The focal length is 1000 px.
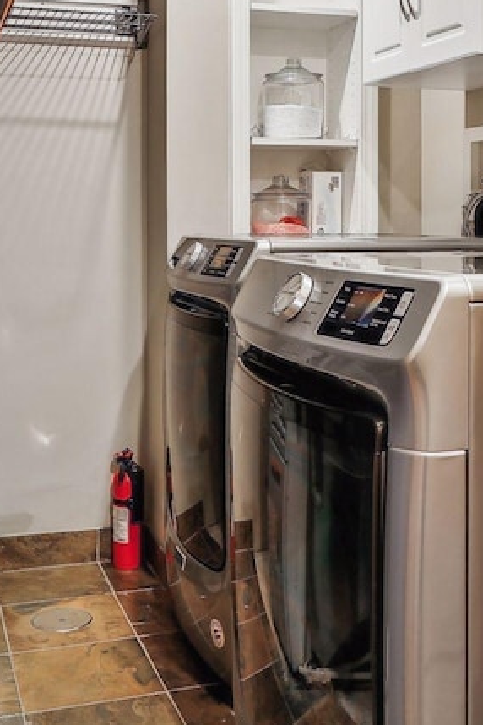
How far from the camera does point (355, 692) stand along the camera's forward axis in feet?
4.69

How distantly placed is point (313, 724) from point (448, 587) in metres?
0.41

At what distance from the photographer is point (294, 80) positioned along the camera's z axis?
3.33m

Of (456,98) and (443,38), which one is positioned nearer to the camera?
(443,38)

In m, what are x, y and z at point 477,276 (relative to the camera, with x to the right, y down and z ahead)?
(0.31, -0.11, 1.30)

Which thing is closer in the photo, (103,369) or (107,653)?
(107,653)

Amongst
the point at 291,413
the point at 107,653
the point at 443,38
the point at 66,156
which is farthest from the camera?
the point at 66,156

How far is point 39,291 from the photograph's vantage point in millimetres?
3431

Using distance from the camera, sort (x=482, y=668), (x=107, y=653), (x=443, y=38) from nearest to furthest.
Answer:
(x=482, y=668), (x=443, y=38), (x=107, y=653)

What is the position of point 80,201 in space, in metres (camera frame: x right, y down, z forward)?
(-0.56, -0.56, 3.43)

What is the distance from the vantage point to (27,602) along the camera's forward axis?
10.5ft

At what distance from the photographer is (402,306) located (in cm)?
130

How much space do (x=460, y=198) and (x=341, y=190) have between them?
0.49m

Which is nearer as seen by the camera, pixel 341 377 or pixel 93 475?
pixel 341 377

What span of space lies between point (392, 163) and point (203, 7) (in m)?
0.82

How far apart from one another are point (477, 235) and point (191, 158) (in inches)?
37.8

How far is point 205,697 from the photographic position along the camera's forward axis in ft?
8.59

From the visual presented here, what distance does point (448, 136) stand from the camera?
3035mm

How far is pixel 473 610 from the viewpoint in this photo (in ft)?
4.29

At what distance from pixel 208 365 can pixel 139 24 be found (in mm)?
1421

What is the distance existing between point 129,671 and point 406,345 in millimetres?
1757

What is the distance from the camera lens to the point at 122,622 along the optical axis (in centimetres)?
305

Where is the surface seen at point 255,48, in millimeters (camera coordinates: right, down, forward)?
(49, -1094, 3389)
